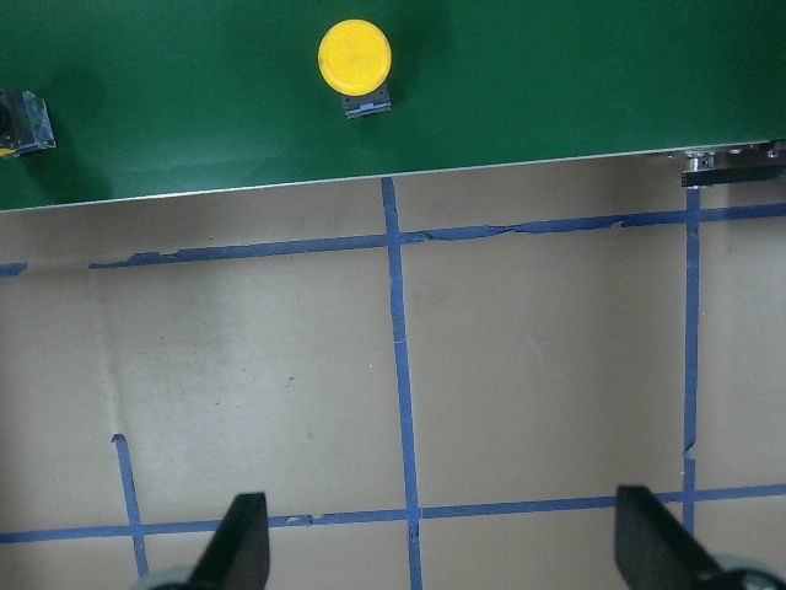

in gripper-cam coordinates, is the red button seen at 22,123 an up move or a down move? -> up
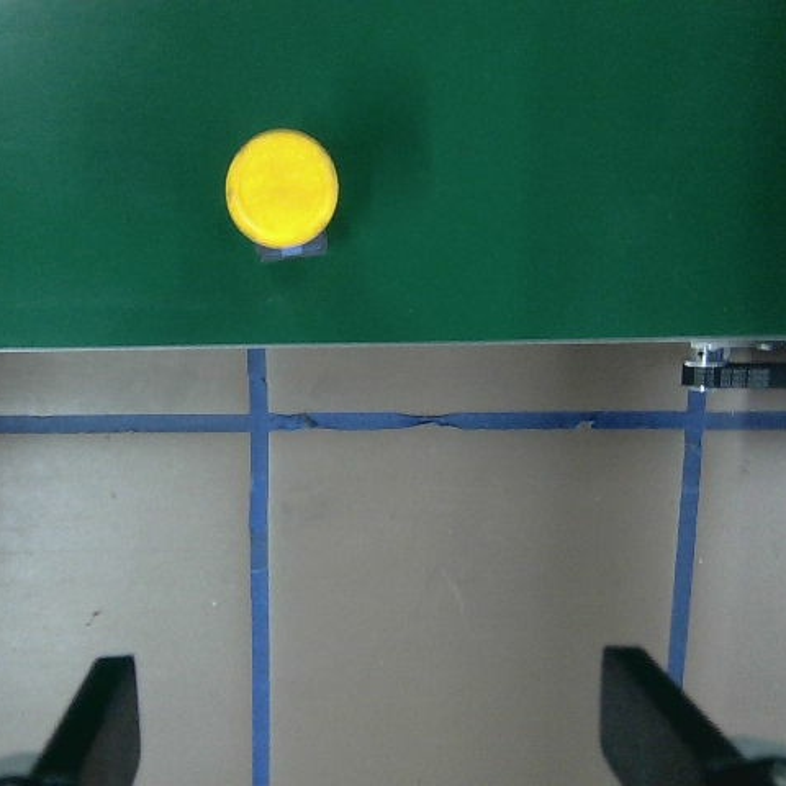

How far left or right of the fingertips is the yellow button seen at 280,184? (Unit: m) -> left: 0.02 metres
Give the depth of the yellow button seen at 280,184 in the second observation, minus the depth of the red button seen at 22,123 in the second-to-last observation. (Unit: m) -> -0.07 metres
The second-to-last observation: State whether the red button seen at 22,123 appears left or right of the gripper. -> left
